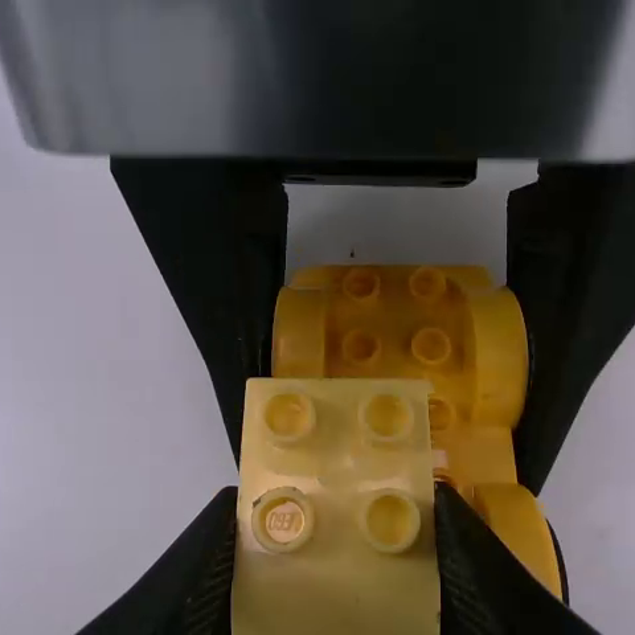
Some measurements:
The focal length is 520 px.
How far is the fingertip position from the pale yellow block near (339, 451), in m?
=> Roughly 0.016 meters.
